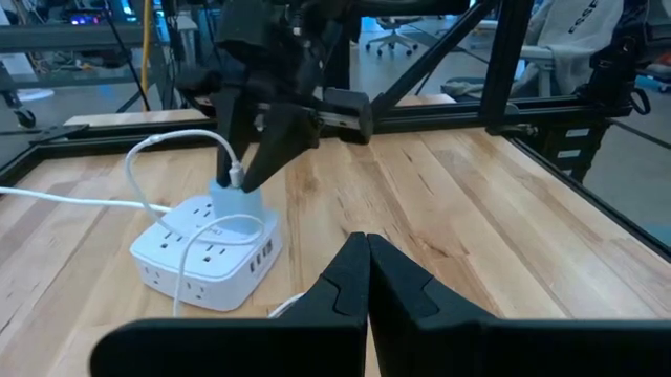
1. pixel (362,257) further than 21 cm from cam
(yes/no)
No
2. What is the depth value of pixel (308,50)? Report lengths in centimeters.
29.6 cm
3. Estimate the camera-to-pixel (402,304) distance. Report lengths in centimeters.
6.8 cm
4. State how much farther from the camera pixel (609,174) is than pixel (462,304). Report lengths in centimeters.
175.0 cm
